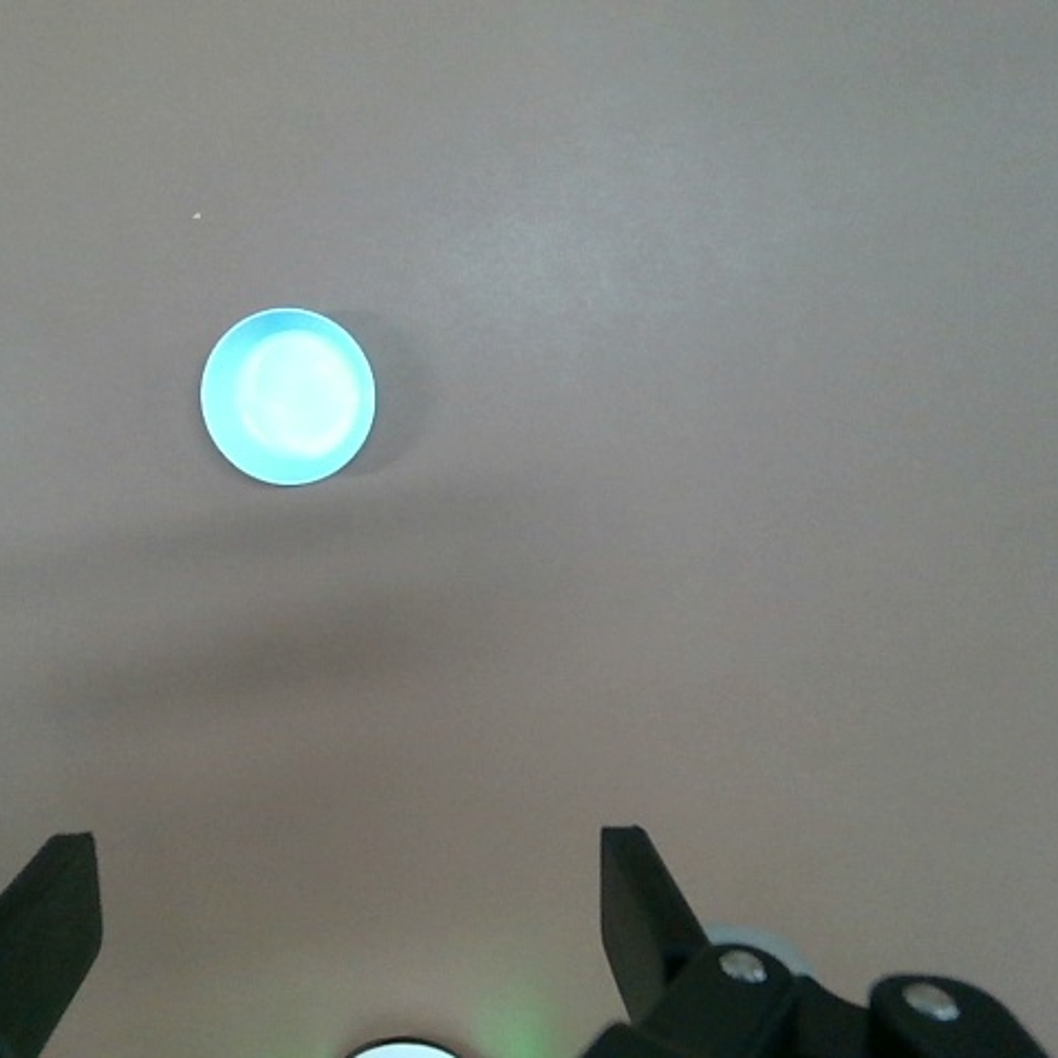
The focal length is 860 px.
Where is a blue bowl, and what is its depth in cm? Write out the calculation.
Pixel: (285, 384)
Endpoints: (287, 309), (287, 483)
Size in the image = 483 - 309 = 174 px
Actual size ~ 11.9 cm
Depth = focal length * actual size / size in the image = 860 * 11.9 / 174 = 58.8 cm
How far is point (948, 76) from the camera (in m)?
0.554
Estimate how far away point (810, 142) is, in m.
0.566
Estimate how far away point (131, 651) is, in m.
0.651
